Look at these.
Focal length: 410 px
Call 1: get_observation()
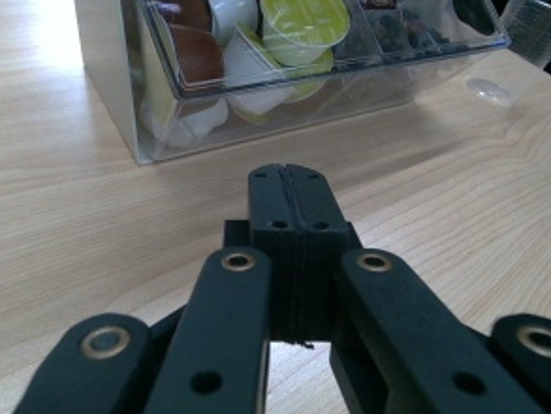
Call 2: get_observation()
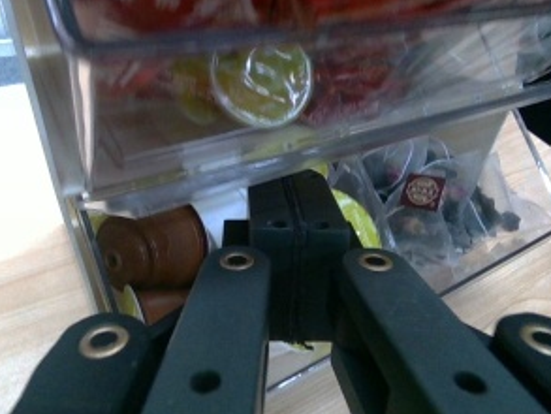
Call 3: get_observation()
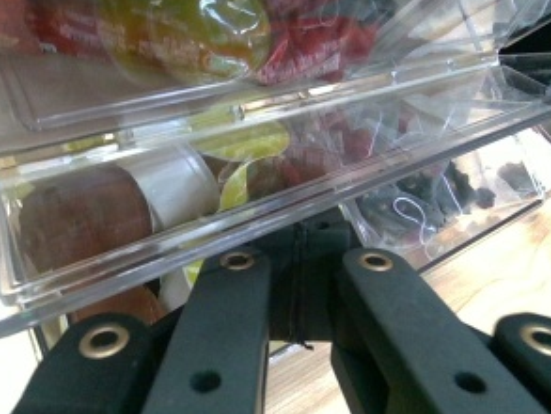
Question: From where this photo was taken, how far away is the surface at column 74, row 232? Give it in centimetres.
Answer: 14.6 centimetres.

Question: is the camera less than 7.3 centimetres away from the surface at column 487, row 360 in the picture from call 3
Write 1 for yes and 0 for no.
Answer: 1

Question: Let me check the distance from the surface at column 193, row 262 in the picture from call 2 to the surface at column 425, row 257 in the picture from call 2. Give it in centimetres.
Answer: 13.2 centimetres.

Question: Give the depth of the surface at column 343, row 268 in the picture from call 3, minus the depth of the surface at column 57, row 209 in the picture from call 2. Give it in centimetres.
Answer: -19.5 centimetres.

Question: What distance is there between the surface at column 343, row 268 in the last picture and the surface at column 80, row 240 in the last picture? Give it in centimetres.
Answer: 10.9 centimetres.

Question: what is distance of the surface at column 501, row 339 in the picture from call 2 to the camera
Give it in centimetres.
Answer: 6.2 centimetres.

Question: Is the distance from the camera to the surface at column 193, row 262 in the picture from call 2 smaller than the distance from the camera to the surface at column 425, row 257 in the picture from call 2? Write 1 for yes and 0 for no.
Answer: 1

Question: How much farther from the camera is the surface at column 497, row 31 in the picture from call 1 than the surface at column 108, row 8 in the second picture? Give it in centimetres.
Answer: 25.0 centimetres.

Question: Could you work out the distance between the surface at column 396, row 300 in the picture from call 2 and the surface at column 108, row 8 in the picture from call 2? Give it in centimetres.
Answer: 6.2 centimetres.

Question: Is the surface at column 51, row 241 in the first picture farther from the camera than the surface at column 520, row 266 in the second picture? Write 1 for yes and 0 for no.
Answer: 0

